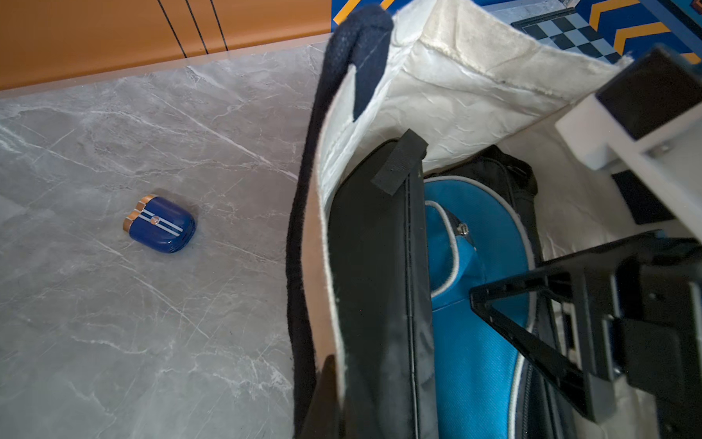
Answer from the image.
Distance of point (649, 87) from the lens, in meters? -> roughly 0.123 m
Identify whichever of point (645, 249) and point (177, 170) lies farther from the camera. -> point (177, 170)
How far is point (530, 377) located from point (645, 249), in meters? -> roughly 0.099 m
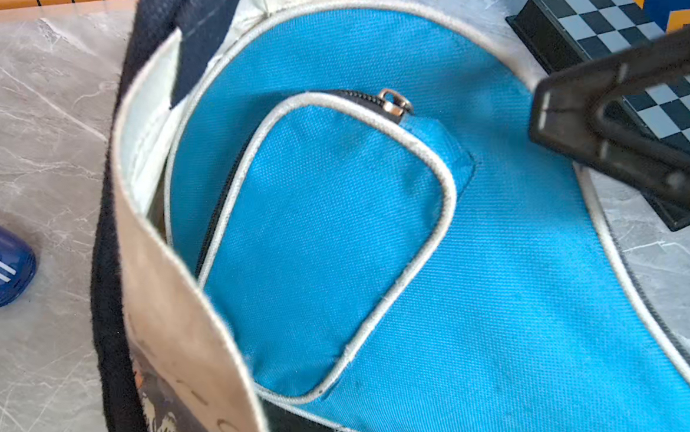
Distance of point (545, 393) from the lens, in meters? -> roughly 0.180 m
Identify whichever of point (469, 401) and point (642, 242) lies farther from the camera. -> point (642, 242)
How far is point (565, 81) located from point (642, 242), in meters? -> roughly 0.454 m
